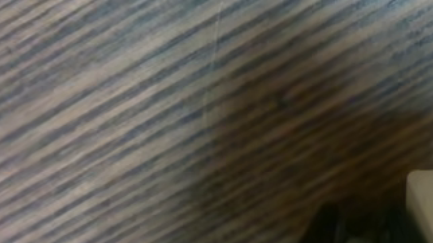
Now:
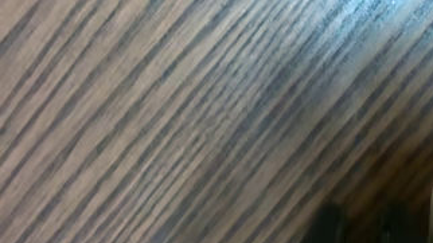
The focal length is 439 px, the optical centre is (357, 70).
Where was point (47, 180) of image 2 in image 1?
out of view
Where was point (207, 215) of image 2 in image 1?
out of view
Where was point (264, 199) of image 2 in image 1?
out of view
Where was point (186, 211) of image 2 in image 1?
out of view
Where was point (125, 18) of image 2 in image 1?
out of view
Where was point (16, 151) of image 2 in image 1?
out of view
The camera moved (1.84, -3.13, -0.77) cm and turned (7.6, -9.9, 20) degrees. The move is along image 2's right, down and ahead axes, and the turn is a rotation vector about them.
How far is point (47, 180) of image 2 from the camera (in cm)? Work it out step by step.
Match in image 1: out of view, so can't triangulate
Depth by eye ≈ 10.6 cm
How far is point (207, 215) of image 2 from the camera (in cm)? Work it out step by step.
Match in image 1: out of view, so can't triangulate
Depth by eye ≈ 10.2 cm
